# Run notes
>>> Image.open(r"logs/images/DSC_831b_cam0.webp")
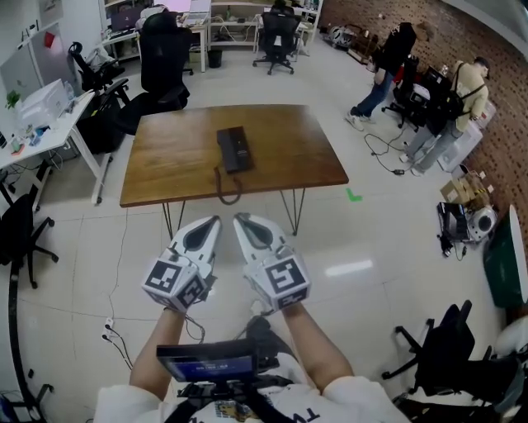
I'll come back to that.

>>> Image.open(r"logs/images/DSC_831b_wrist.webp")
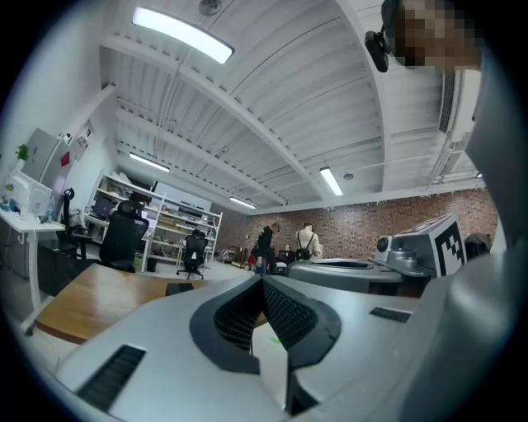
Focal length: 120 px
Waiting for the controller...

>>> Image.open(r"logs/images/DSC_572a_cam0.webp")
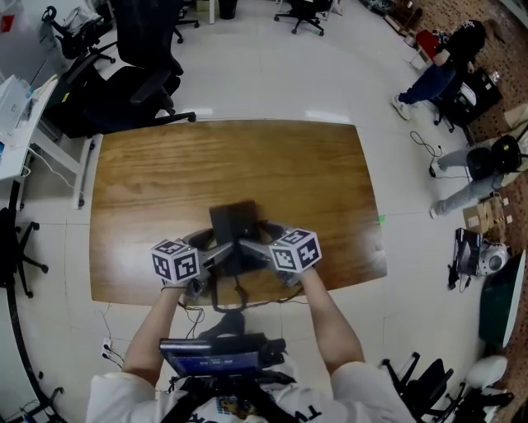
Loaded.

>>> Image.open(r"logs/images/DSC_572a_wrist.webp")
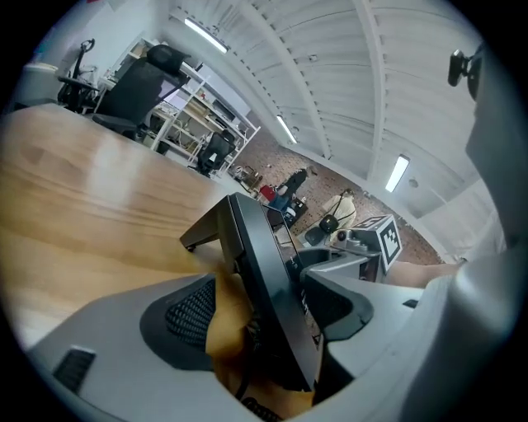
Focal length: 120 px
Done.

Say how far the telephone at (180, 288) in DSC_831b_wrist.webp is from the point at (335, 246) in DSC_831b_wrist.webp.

Around 357 centimeters.

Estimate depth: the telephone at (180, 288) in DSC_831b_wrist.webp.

It's about 45 centimeters away.

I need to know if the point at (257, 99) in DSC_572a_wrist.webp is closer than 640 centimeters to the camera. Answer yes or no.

Yes

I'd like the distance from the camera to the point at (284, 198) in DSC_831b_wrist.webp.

I'd estimate 470 centimeters.

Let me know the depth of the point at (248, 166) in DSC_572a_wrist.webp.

Approximately 562 centimeters.

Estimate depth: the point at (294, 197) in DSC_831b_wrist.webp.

Estimated at 454 centimeters.

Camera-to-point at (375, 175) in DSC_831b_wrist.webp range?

That's 241 centimeters.

